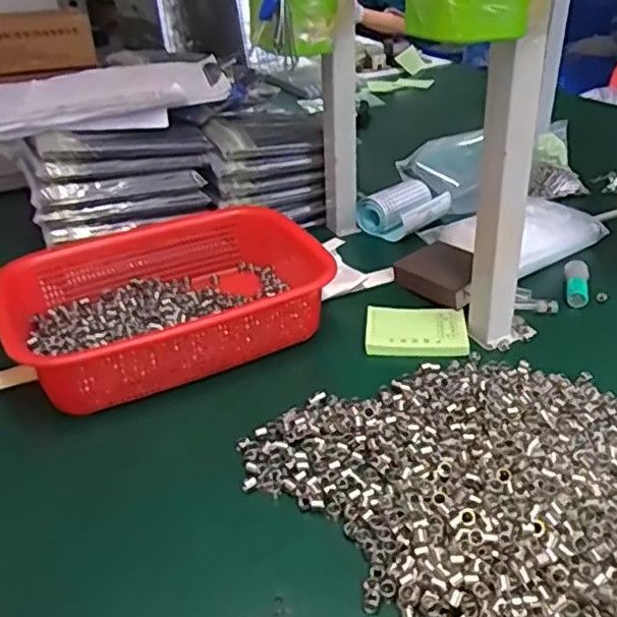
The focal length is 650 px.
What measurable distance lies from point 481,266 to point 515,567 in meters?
0.292

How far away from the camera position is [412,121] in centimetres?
179.1

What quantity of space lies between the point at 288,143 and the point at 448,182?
0.238m

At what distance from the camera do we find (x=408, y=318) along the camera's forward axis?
2.109 feet

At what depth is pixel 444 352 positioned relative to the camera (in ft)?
1.960

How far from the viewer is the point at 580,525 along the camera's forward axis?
0.403 meters

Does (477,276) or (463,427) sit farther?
(477,276)

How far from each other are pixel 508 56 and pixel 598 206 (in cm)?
53.3

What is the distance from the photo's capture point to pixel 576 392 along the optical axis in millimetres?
523

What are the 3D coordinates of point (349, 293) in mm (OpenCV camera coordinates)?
(45, -16, 704)

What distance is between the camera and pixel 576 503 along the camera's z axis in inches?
16.27

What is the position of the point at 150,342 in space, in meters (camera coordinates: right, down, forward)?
(-0.125, 0.027, 0.526)

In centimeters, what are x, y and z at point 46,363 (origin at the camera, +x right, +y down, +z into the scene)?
(-19.3, 4.1, 49.5)

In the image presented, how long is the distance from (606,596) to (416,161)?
0.757m

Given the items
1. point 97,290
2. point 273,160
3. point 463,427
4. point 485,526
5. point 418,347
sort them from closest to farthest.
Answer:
point 485,526 → point 463,427 → point 418,347 → point 97,290 → point 273,160

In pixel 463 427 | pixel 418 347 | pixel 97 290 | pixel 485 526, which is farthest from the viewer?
pixel 97 290

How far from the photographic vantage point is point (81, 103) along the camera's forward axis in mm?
764

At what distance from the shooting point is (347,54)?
73.5 centimetres

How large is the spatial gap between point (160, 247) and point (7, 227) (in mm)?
547

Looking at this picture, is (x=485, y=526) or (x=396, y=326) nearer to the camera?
(x=485, y=526)

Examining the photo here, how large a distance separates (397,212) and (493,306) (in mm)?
282

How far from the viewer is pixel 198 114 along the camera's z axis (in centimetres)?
80.4
